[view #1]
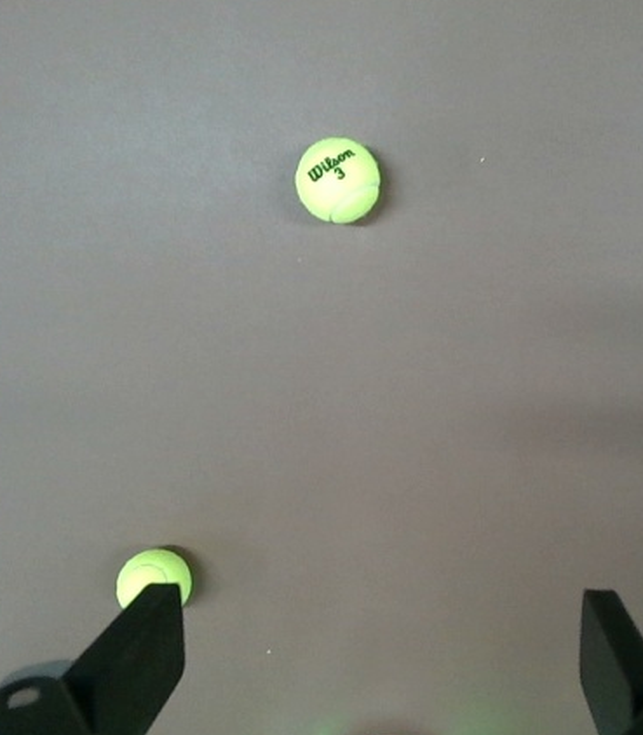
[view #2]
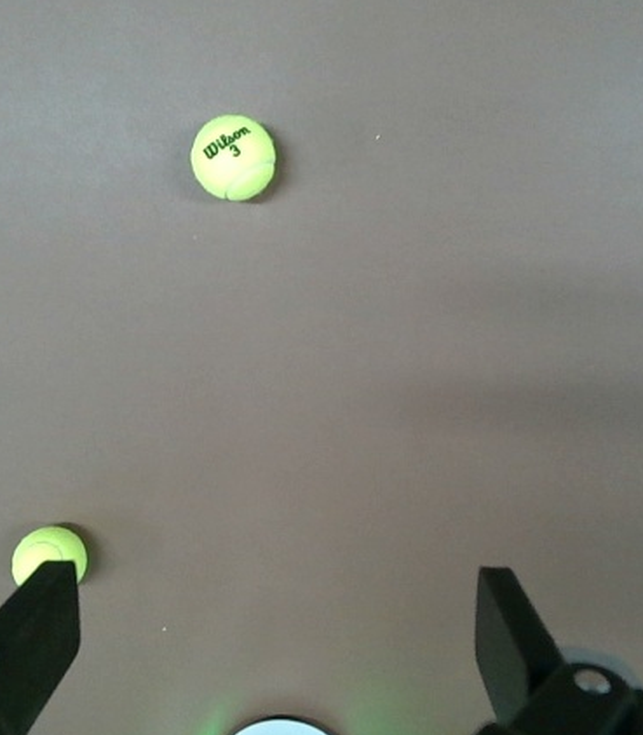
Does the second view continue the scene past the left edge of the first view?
no
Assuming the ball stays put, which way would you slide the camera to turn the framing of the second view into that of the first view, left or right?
left
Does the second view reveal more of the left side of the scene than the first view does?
no
